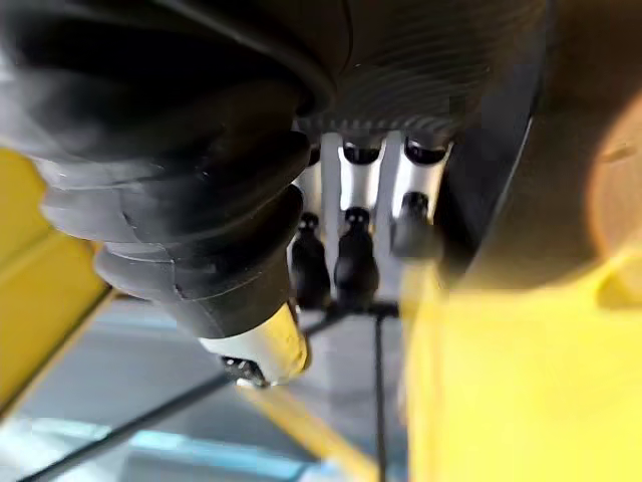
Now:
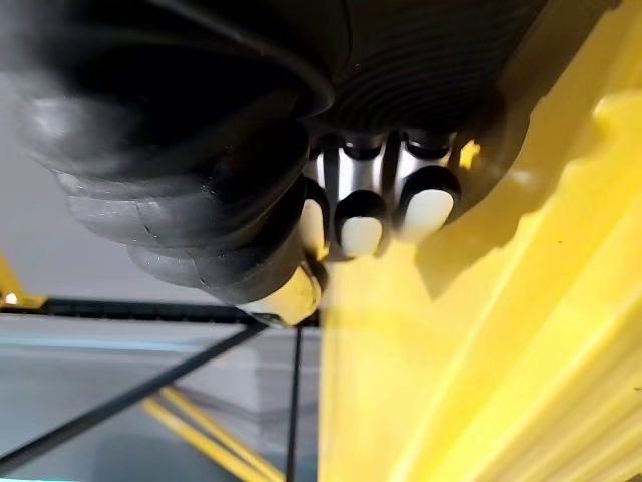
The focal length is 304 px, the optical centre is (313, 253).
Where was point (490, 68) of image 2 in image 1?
on the gripper
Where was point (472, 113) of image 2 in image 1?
on the gripper
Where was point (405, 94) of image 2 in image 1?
on the gripper
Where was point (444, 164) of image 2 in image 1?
on the gripper
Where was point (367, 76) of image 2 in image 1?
on the gripper
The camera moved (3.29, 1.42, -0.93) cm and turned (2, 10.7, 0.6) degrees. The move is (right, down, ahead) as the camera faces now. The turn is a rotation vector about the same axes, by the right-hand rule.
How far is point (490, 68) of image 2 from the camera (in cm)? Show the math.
In image 1: it moves with the camera, so can't triangulate
Depth by eye ≈ 6.6 cm
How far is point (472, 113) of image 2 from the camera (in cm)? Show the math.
In image 1: it moves with the camera, so can't triangulate
Depth by eye ≈ 9.9 cm
